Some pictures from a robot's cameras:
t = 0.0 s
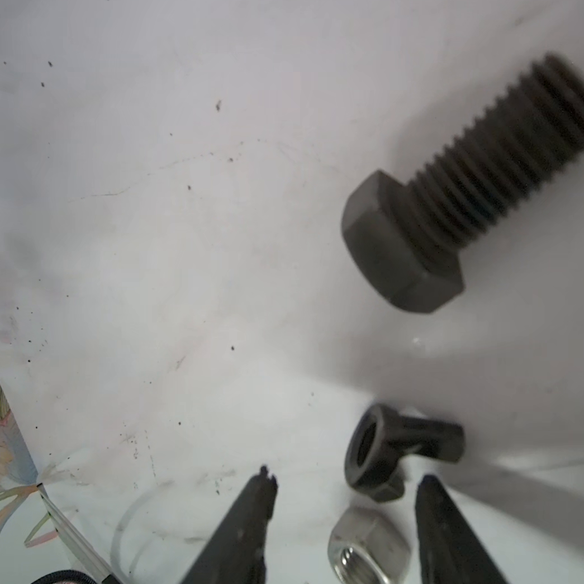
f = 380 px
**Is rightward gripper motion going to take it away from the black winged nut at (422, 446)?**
no

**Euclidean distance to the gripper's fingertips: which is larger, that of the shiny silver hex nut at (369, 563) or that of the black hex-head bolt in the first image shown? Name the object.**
the black hex-head bolt

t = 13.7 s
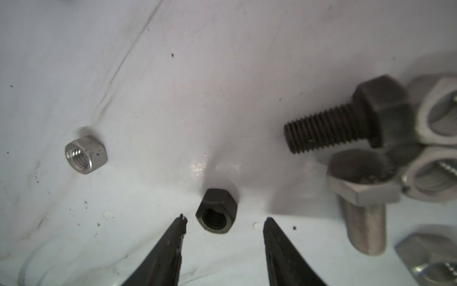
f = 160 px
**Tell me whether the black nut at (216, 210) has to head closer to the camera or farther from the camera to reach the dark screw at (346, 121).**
closer

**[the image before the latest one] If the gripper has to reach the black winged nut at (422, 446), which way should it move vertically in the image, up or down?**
up

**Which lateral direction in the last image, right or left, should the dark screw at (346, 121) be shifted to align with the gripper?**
left

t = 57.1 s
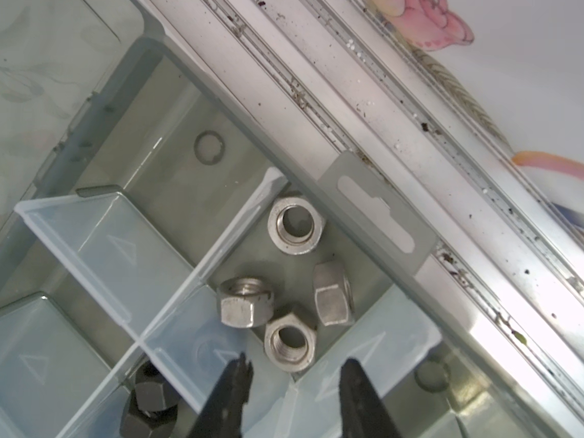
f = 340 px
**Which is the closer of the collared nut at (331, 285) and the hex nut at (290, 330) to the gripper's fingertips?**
the collared nut

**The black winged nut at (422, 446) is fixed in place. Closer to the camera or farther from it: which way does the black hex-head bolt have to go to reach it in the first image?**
farther

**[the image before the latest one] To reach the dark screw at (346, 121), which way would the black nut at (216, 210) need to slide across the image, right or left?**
right

